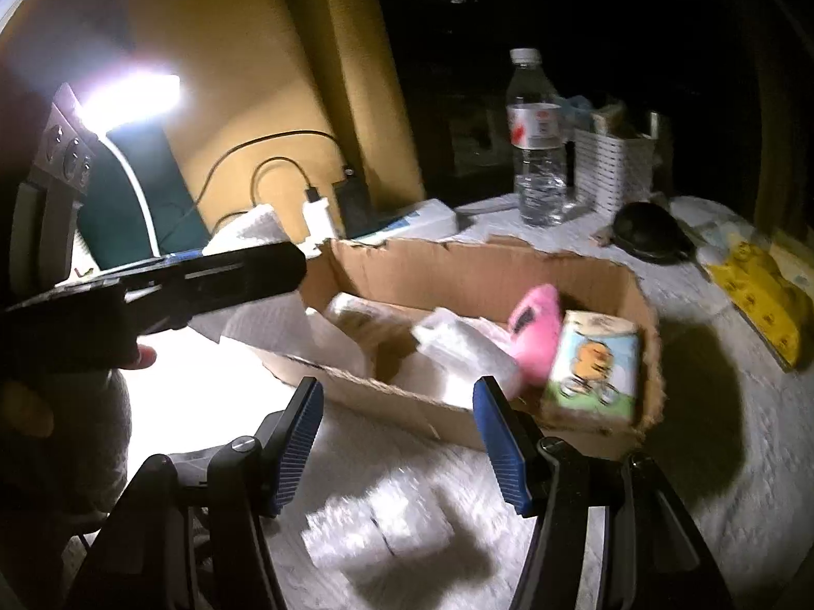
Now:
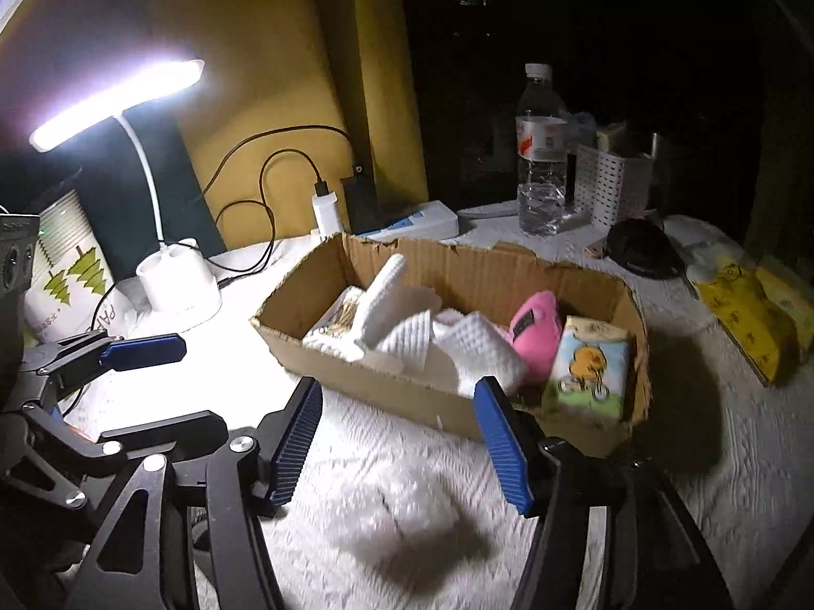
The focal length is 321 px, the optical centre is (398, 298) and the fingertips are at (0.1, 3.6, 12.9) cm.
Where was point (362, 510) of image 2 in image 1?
[350, 526]
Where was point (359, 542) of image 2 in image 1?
[345, 560]
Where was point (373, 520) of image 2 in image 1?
[360, 537]
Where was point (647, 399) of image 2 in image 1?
[660, 398]
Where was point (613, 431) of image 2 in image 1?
[621, 437]
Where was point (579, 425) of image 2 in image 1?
[584, 431]
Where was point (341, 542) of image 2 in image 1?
[326, 560]
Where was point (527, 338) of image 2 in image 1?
[526, 337]
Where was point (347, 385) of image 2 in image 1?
[338, 395]
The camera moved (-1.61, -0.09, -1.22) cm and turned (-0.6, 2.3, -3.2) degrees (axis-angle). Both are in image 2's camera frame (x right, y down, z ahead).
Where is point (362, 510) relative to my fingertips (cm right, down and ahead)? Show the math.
Match in image 1: (350, 526)
Lens distortion: too large to triangulate
Estimated depth ≈ 13.5 cm
Right of the camera ≈ -1.8 cm
Down from the camera ≈ 10.7 cm
From the fingertips = (right, down, depth) − fingertips = (-1.8, 10.7, 13.5) − (0.1, 3.6, 12.9) = (-1.9, 7.1, 0.6) cm
Between the fingers? no
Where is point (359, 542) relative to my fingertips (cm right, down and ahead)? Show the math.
Match in image 1: (345, 560)
Lens distortion: too large to triangulate
Estimated depth ≈ 11.8 cm
Right of the camera ≈ -1.9 cm
Down from the camera ≈ 11.6 cm
From the fingertips = (right, down, depth) − fingertips = (-1.9, 11.6, 11.8) − (0.1, 3.6, 12.9) = (-2.0, 8.0, -1.1) cm
Between the fingers? no
